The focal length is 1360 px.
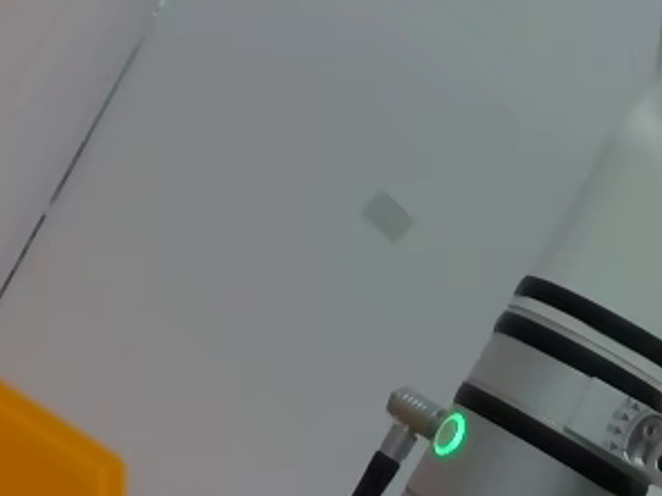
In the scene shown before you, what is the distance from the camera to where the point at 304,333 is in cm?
85.9

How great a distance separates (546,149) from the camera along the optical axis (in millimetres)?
840

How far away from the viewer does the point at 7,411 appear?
538mm

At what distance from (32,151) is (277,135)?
0.152 m

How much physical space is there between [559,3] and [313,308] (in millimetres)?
245

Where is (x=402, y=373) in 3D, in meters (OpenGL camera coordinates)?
(0.044, -0.078, -0.846)

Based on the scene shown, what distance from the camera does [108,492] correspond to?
0.523m

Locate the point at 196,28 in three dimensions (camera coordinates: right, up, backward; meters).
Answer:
(-0.087, 0.143, -0.887)

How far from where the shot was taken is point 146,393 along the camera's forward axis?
874mm

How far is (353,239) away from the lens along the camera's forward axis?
85.8 centimetres

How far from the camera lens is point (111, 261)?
2.906ft

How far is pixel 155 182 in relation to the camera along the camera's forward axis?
2.902ft

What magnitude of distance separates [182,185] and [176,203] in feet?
0.041

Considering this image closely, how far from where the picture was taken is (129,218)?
0.886 metres

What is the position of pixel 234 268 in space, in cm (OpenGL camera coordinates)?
(-6.1, -1.3, -87.1)

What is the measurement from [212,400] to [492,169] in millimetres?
229

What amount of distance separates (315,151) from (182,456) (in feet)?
0.690

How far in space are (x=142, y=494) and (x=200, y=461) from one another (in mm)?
43
